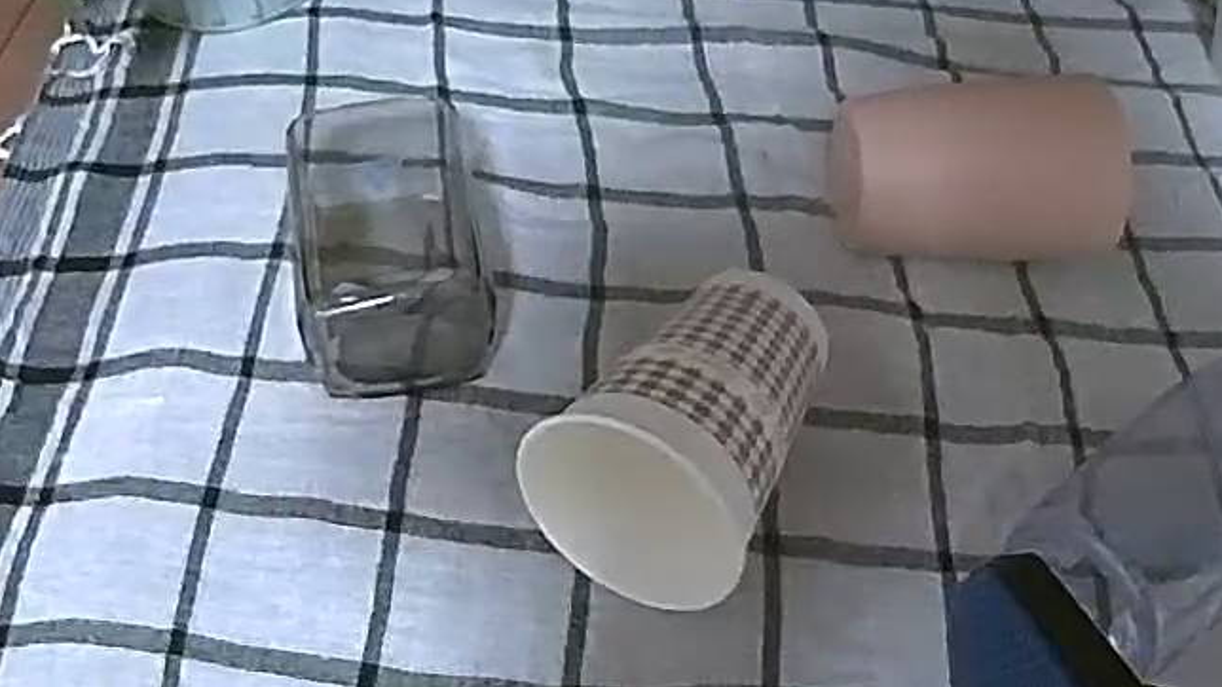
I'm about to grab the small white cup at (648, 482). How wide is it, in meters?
Around 0.058 m
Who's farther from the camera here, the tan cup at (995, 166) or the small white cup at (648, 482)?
The tan cup
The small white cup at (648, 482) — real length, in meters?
Around 0.103 m
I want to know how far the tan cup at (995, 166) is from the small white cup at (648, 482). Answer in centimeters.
Around 18.7 cm
